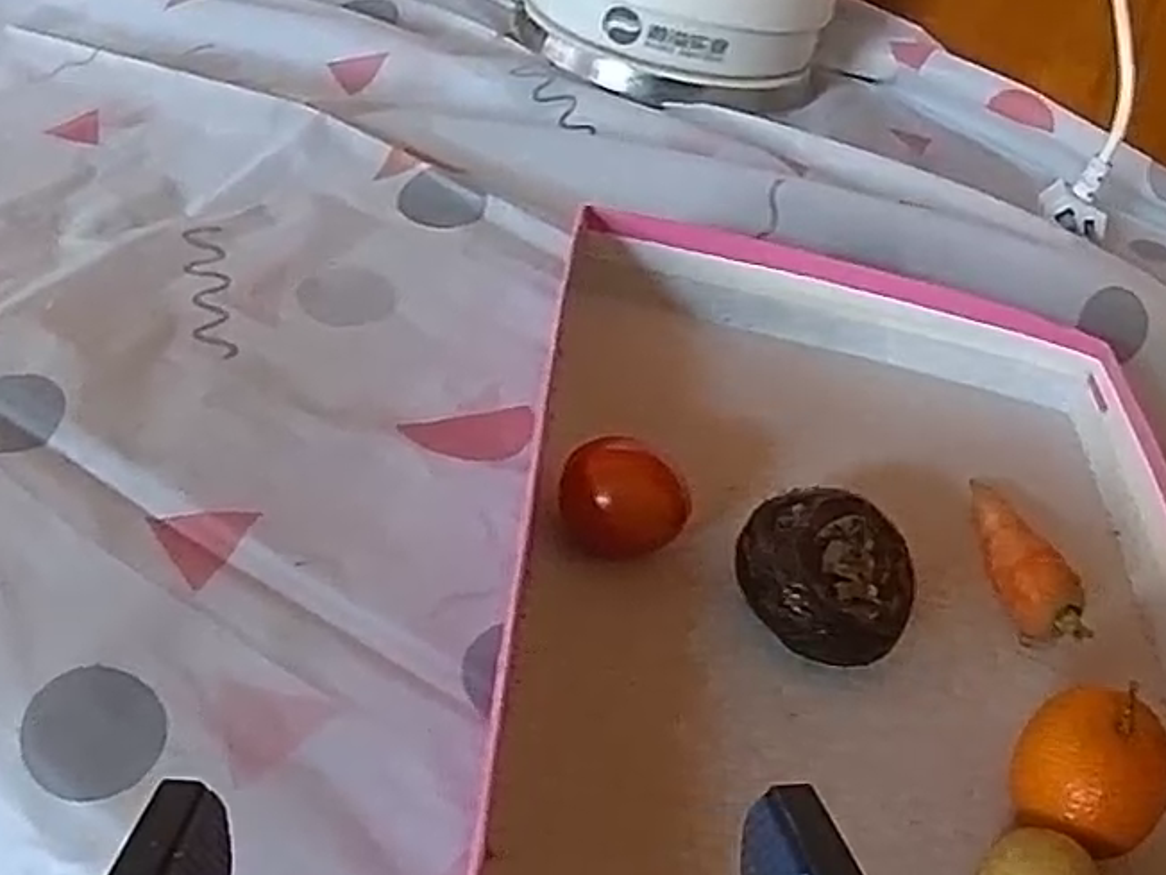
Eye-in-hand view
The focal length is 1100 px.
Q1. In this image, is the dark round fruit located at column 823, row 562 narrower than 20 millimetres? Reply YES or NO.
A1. NO

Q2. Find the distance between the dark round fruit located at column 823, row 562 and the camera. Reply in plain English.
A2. Roughly 241 millimetres.

